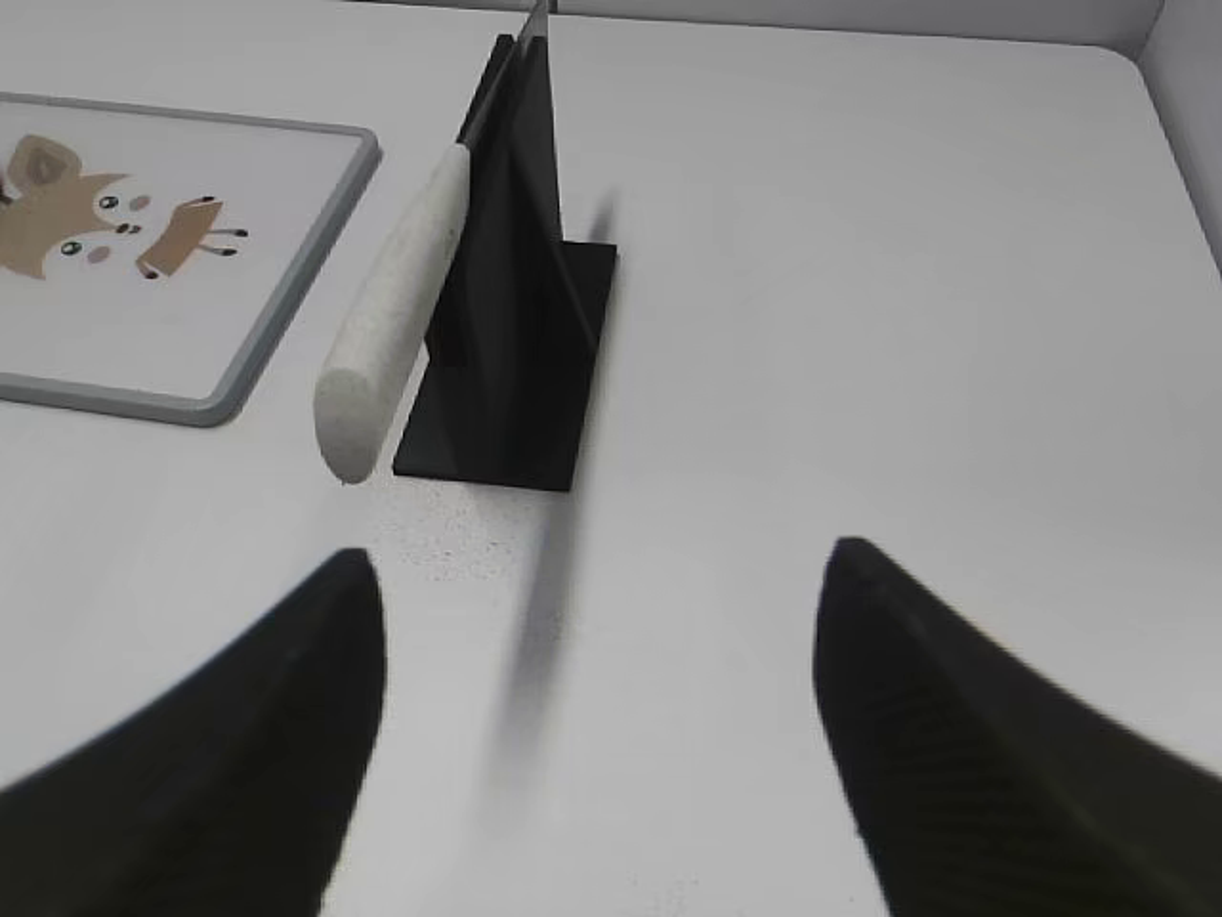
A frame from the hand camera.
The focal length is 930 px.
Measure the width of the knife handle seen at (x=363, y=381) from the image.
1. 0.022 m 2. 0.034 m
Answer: 1
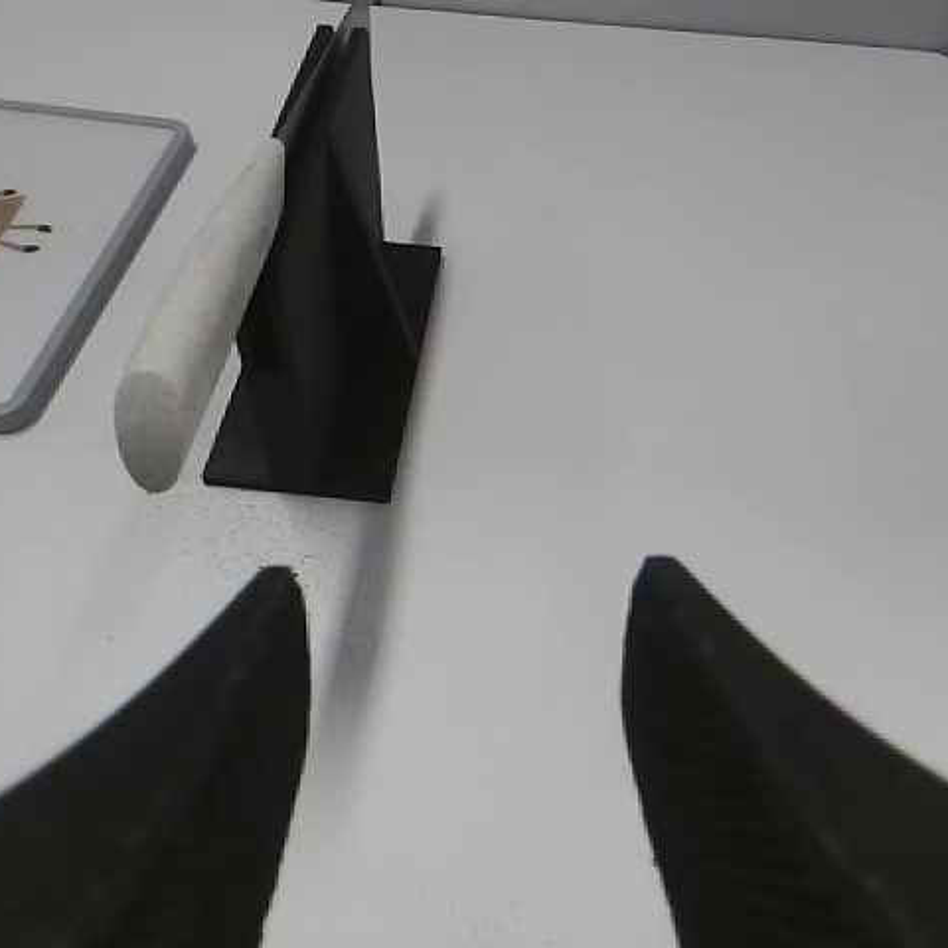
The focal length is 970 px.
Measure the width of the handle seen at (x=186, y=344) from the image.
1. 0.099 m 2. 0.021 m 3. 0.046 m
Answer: 2
